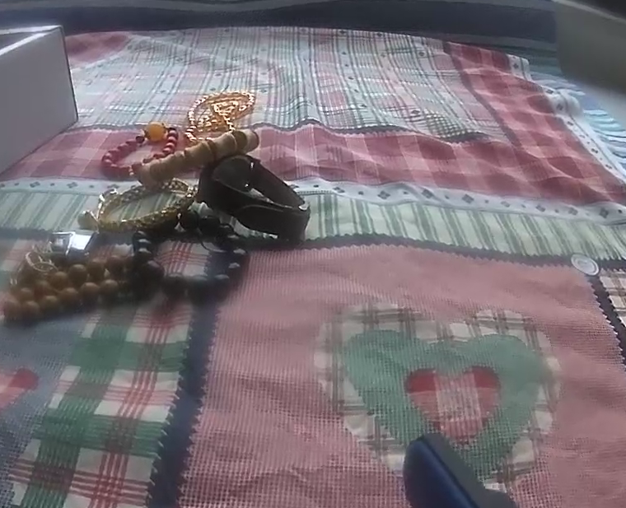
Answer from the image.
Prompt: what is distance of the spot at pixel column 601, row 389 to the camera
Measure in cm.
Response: 23.0 centimeters.

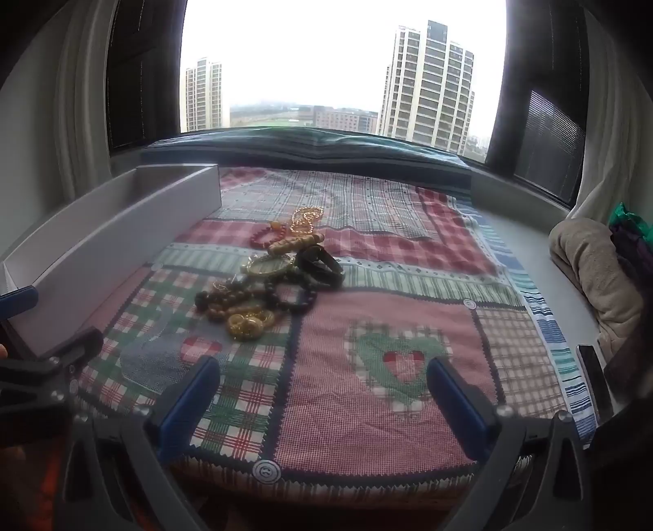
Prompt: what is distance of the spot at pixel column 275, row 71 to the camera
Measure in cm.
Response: 63.6 centimeters.

